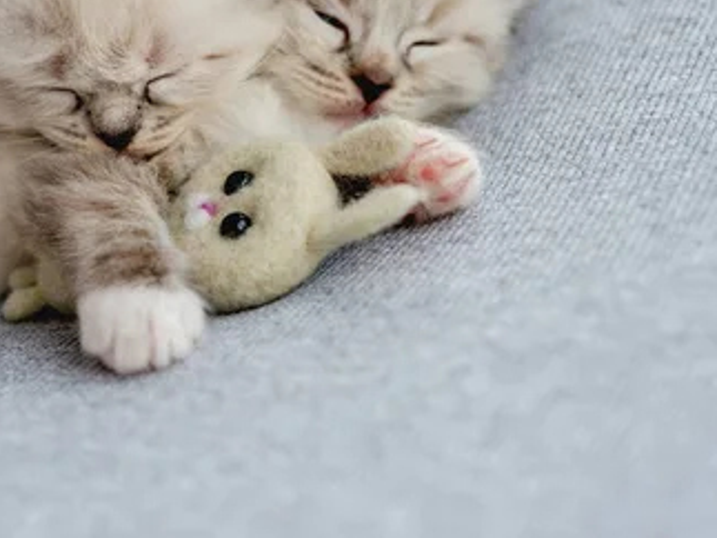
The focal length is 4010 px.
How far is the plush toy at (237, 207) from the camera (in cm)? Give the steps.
Edges: (20, 321), (368, 123)
Real size ≈ 6.5 cm
Size in the image = sqrt((368 - 20)^2 + (321 - 123)^2) = 400 px
Distance = focal length * real size / size in the image = 4010 * 6.5 / 400 = 65.2 cm
